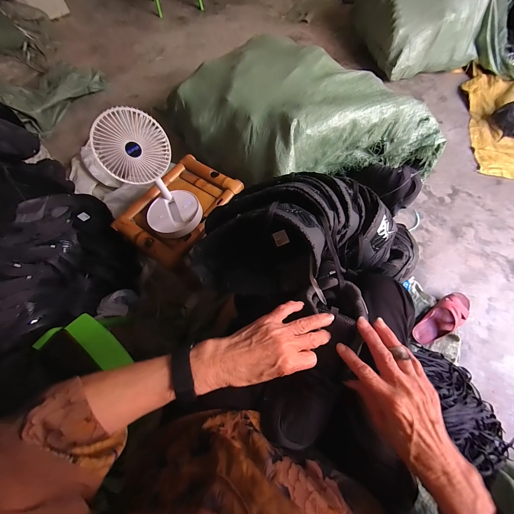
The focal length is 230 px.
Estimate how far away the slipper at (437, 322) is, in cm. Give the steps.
Edge pixels: (417, 343), (466, 297)
Real span parallel to the image plane: about 22.4 cm
Span in pixels = sqrt((466 - 417)^2 + (343 - 297)^2) = 67 px
Depth = focal length * real span / span in pixels = 230 * 22.4 / 67 = 76.9 cm
